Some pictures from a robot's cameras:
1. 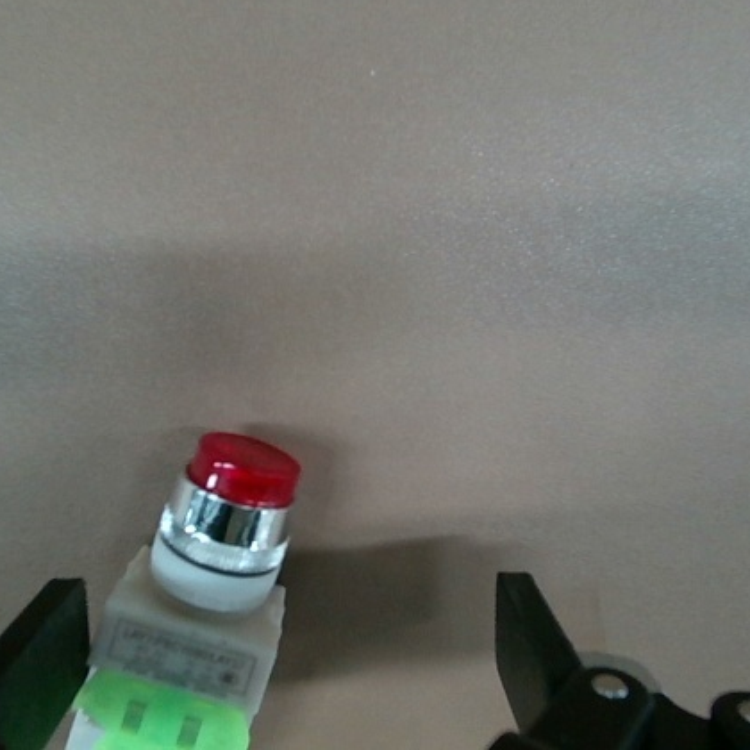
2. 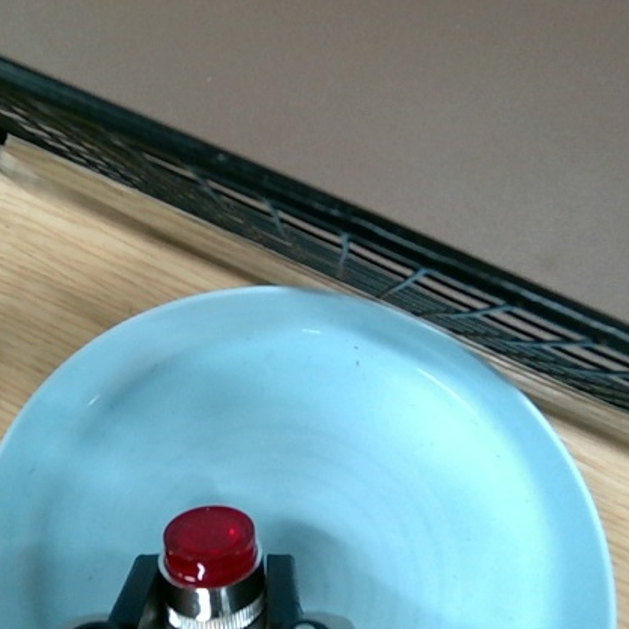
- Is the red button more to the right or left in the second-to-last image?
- Left
